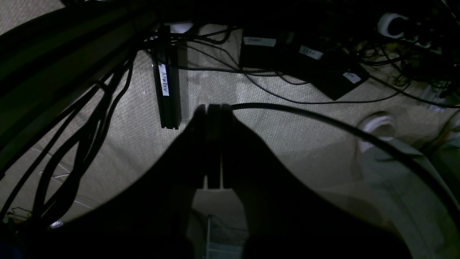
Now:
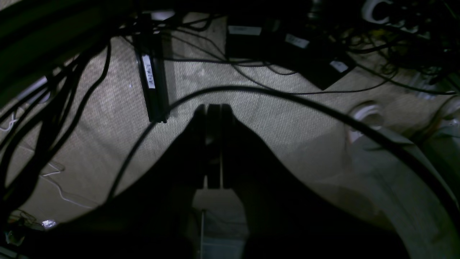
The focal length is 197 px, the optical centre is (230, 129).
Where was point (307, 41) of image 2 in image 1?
[321, 53]
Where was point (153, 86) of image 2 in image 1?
[167, 94]
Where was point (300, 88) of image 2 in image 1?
[312, 98]
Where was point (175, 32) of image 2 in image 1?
[190, 42]
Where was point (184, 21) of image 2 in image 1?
[200, 32]
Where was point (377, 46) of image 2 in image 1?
[391, 59]
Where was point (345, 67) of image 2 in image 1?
[358, 79]
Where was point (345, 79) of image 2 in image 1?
[357, 90]
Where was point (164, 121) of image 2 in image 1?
[176, 127]
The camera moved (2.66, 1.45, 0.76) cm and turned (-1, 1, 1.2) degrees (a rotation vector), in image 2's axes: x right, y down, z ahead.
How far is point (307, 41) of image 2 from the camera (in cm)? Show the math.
In image 1: (321, 53)
Lens distortion: small
Without the rotation = (321, 53) rotated by (1, -1, -1.2) degrees = (316, 48)
Parallax in x = 316 − 307 = 9 px, too small to triangulate
Estimated depth ≈ 54.8 cm
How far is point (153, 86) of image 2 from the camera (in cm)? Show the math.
In image 1: (167, 94)
Lens distortion: small
Without the rotation = (167, 94) rotated by (1, -1, -1.2) degrees = (162, 92)
Parallax in x = 162 − 153 = 9 px, too small to triangulate
Estimated depth ≈ 60.6 cm
